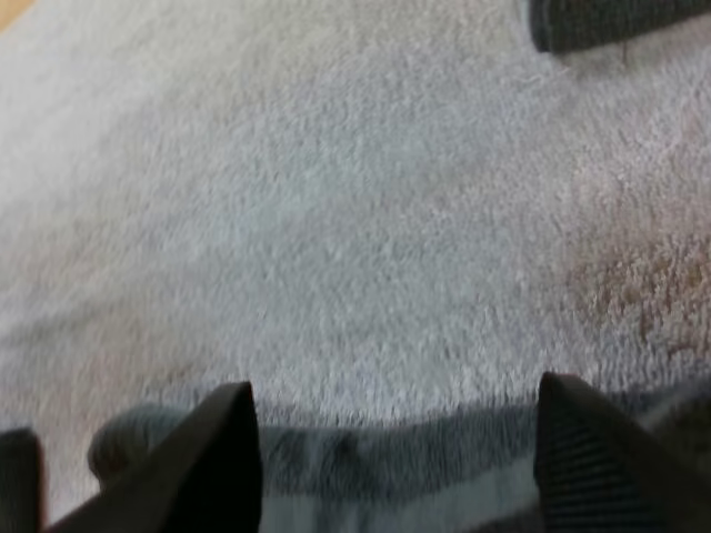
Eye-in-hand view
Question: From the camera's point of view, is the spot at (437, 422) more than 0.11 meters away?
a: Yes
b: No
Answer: a

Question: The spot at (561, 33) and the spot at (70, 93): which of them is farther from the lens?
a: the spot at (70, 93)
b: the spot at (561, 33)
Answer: a

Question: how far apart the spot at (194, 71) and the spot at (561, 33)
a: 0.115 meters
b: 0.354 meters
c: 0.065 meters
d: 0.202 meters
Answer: d

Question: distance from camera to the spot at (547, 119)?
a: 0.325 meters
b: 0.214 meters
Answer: b

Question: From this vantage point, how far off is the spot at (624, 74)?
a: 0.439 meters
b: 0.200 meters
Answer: b

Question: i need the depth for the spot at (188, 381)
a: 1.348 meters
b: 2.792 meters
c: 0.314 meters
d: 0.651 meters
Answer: c

